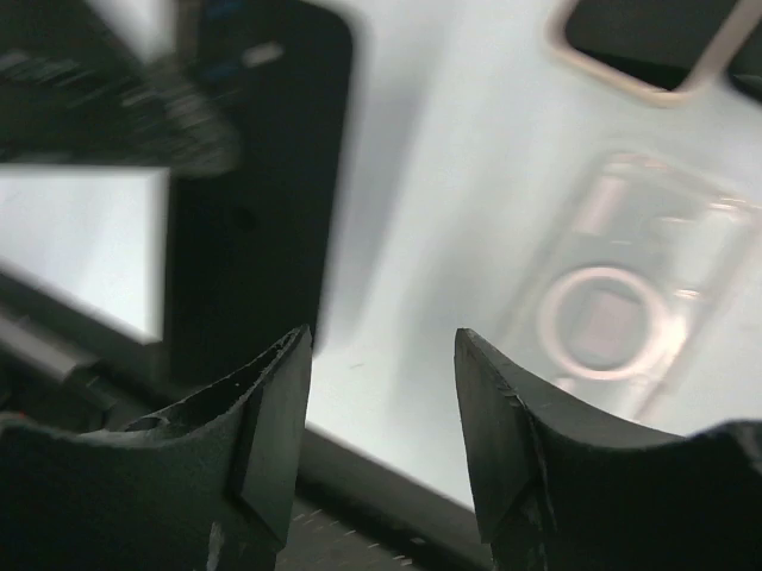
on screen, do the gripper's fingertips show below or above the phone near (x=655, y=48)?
below
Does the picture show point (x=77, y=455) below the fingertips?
yes
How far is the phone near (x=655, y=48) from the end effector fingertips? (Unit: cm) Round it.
19 centimetres
